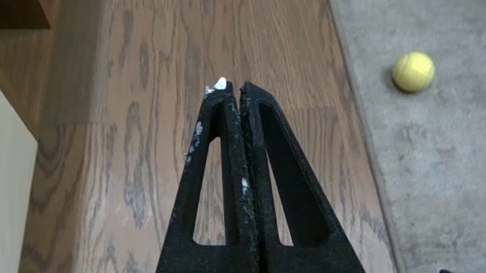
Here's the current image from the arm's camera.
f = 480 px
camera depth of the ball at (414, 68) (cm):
76.6
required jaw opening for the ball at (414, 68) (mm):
66
